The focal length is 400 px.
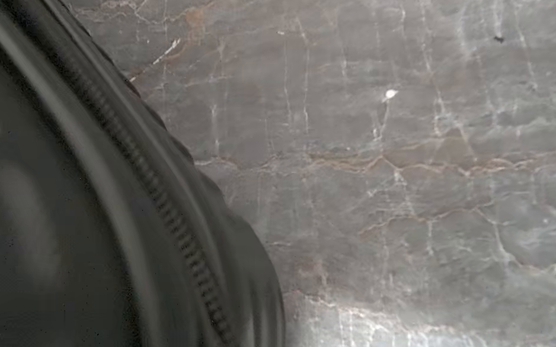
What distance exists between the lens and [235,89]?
0.631 ft

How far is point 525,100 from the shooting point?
15.4 cm

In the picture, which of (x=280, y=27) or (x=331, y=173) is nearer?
(x=331, y=173)

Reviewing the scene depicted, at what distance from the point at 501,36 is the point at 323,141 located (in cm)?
8.0

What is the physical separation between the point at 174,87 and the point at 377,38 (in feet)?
0.32

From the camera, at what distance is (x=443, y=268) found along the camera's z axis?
0.15 meters

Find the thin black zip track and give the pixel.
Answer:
(163, 199)

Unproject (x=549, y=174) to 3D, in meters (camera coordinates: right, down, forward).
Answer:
(0.100, 0.001, 0.146)

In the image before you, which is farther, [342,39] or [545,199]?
[342,39]

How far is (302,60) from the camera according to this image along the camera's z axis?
0.608 ft

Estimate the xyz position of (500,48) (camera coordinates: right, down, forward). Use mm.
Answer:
(88, -45, 161)

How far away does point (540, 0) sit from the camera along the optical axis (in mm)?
161

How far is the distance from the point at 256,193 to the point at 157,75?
0.261 ft

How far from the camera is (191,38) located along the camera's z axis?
0.674 ft

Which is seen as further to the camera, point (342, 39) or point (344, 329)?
point (342, 39)

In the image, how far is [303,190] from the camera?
0.17 m

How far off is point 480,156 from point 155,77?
0.15 metres

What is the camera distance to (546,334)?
0.440ft
